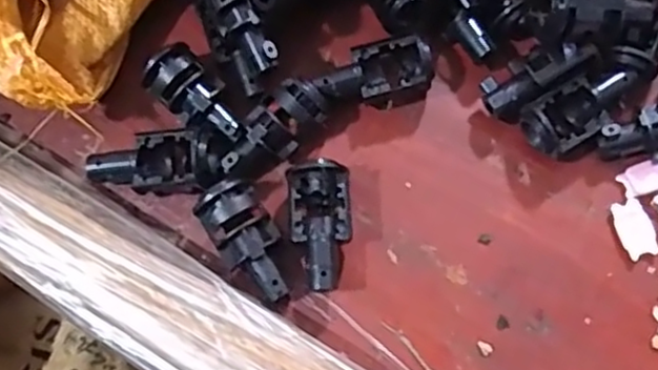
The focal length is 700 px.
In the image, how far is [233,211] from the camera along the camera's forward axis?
0.293 meters

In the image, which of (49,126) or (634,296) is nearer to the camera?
(634,296)

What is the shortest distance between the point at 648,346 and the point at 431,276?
0.092 m

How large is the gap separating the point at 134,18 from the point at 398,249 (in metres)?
0.162

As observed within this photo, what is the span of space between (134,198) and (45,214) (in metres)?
0.036

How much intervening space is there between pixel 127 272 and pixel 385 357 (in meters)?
0.111

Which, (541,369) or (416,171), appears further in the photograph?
(416,171)

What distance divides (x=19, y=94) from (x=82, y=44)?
37 millimetres

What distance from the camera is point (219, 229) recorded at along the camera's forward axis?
0.295 metres

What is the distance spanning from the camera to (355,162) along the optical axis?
0.319 metres

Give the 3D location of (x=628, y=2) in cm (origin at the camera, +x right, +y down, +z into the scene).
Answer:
(12.8, -7.8, 28.7)

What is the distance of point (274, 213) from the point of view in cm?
31.6

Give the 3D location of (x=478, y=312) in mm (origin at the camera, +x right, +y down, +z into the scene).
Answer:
(63, 54, 296)

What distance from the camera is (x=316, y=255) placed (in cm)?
29.1

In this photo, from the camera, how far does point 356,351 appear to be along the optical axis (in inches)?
11.69

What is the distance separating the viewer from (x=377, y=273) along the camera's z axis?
30.5cm

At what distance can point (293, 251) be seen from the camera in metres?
0.306

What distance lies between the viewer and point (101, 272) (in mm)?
299

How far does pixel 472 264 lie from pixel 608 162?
76 mm

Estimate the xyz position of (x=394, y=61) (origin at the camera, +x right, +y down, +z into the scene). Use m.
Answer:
(0.030, -0.057, 0.322)
